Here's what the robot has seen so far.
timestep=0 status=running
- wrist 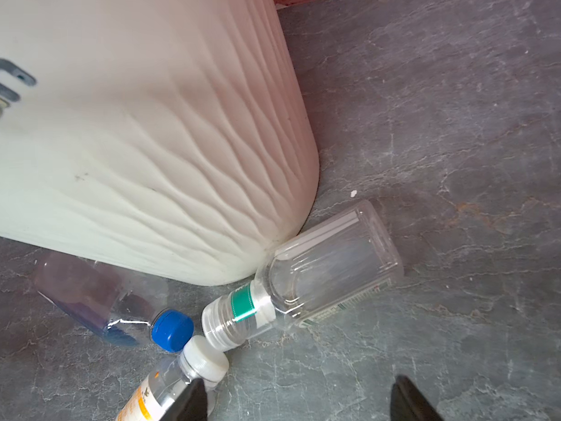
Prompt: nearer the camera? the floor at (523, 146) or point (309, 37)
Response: The floor at (523, 146).

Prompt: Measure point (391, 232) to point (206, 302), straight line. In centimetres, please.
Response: Roughly 19.0 centimeters.

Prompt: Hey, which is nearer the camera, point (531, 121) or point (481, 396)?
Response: Point (481, 396).

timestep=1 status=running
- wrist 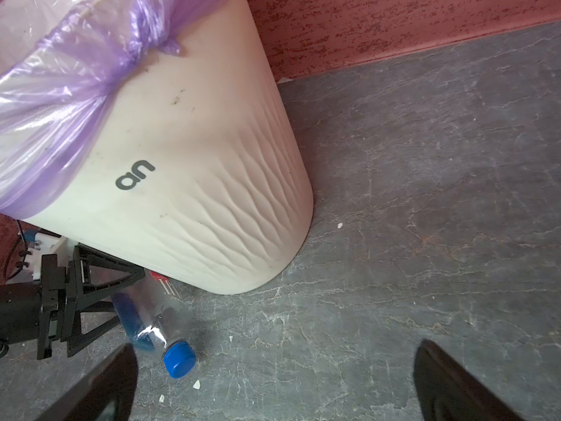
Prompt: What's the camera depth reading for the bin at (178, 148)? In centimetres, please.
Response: Roughly 16.5 centimeters.

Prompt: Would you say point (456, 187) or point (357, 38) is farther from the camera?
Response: Point (357, 38).

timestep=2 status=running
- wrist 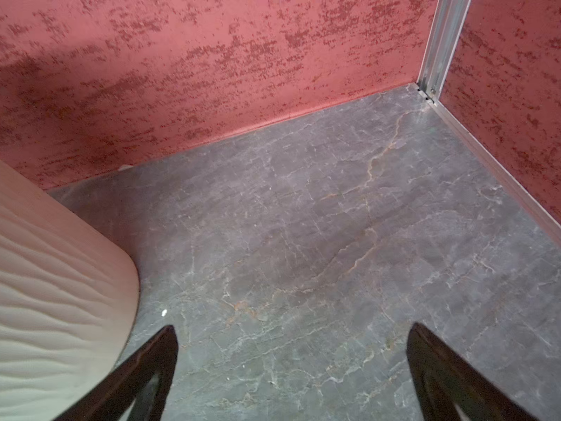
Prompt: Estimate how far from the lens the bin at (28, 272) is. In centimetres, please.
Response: Roughly 19.4 centimeters.

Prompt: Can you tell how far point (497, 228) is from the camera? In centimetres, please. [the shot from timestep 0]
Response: Roughly 23.7 centimeters.

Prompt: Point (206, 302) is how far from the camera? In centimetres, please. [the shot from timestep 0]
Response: Roughly 30.9 centimeters.

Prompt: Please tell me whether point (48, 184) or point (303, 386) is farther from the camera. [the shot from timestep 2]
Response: Point (48, 184).

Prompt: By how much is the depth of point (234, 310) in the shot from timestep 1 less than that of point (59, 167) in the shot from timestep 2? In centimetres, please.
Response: 12.3 centimeters.

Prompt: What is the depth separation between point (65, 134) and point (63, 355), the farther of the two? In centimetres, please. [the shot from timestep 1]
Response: Roughly 29.4 centimeters.

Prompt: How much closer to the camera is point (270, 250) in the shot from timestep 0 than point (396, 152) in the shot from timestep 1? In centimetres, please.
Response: 9.5 centimeters.

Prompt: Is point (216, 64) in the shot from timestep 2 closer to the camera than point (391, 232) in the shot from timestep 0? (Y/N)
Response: N.

